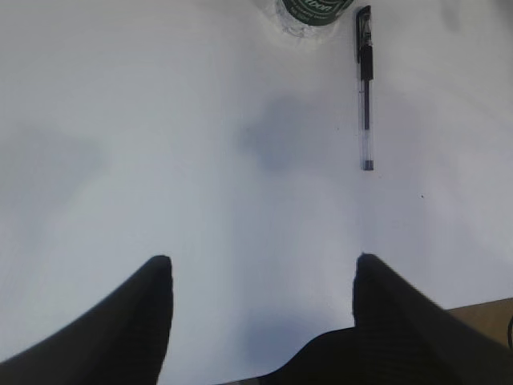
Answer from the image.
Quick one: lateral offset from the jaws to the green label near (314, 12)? right 1.6 inches
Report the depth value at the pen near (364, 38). 14.4 inches
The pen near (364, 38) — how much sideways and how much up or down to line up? right 3.7 inches / up 2.5 inches
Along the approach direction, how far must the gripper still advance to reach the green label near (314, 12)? 9.3 inches
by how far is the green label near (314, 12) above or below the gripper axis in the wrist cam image up 3.3 inches
